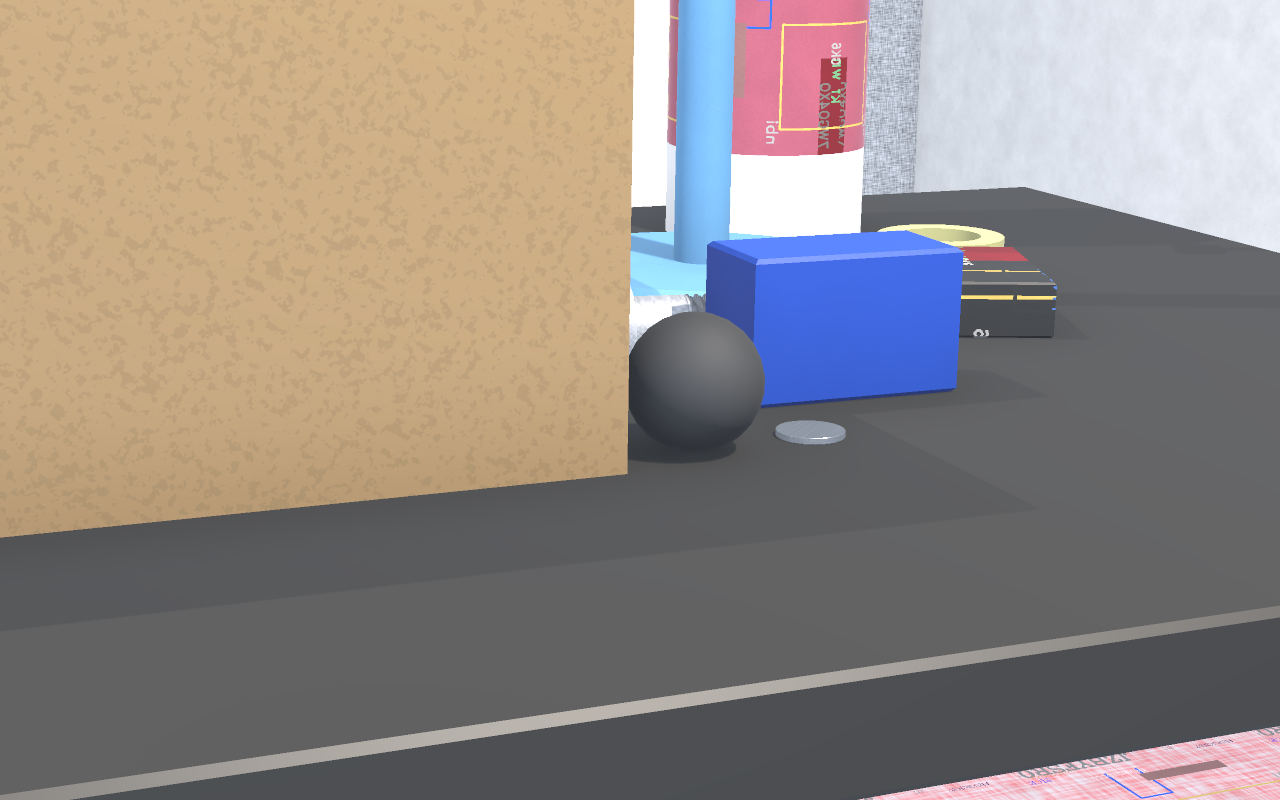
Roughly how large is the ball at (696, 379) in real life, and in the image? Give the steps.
Physical size ≈ 3.9 cm
Edge pixels: (696, 312), (696, 452)
Size in pixels = 452 − 312 = 140 px
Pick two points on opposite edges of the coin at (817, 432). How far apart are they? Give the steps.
Physical size ≈ 2.0 cm
Edge pixels: (775, 432), (845, 432)
Size in pixels = 845 − 775 = 70 px
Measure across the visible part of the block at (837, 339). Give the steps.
Physical size ≈ 5.3 cm
Edge pixels: (831, 234), (841, 400)
Size in pixels = √((841 − 831)² + (400 − 234)²) = 166 px
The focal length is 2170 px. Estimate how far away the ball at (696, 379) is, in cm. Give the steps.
Distance = focal length × physical size / size in pixels = 2170 × 3.9 / 140 = 60.5 cm
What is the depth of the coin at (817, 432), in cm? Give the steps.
Distance = focal length × physical size / size in pixels = 2170 × 2.0 / 70 = 62.0 cm
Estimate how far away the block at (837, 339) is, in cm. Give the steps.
Distance = focal length × physical size / size in pixels = 2170 × 5.3 / 166 = 69.3 cm
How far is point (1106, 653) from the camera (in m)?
0.476
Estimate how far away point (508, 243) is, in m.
0.563
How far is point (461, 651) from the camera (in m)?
0.459
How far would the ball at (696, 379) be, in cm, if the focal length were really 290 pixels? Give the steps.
Distance = focal length × physical size / size in pixels = 290 × 3.9 / 140 = 8.1 cm
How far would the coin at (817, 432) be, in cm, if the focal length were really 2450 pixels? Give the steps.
Distance = focal length × physical size / size in pixels = 2450 × 2.0 / 70 = 70.0 cm
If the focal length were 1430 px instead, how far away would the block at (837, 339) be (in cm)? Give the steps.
Distance = focal length × physical size / size in pixels = 1430 × 5.3 / 166 = 45.7 cm
